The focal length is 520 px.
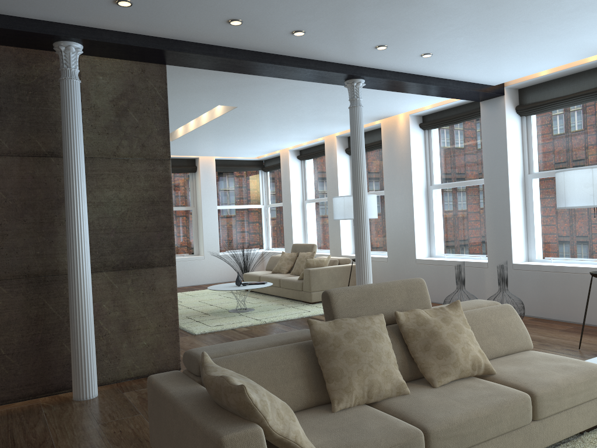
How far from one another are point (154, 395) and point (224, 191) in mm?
10512

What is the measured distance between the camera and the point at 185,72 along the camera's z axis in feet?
17.9

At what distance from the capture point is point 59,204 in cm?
440

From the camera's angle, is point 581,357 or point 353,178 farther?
point 353,178

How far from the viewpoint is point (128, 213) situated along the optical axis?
4.69 meters

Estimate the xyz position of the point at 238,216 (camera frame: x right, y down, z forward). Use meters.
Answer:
(-1.50, -0.20, 13.02)

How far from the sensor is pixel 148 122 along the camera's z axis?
4809 mm

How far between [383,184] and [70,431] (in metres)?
7.08

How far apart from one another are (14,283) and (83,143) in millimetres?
1268

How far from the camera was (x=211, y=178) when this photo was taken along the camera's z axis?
40.4ft

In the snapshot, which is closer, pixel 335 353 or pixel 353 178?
pixel 335 353

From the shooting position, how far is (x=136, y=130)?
4746mm

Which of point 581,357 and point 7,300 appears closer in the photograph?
point 7,300

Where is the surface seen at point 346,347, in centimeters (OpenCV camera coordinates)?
(25, 65, 273)

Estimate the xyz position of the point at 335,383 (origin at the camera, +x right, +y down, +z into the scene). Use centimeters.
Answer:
(19, 81, 264)

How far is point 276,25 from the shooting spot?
14.2 ft

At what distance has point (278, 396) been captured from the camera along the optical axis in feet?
8.48

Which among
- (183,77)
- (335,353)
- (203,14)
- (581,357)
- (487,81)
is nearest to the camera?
(335,353)

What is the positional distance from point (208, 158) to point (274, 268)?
3.67 m

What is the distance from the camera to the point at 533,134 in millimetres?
6883

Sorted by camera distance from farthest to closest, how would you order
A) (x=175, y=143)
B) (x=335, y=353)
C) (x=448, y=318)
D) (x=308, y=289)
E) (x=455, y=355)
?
(x=175, y=143) → (x=308, y=289) → (x=448, y=318) → (x=455, y=355) → (x=335, y=353)

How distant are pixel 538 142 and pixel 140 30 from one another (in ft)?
17.0

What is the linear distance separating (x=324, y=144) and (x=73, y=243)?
7.40 meters
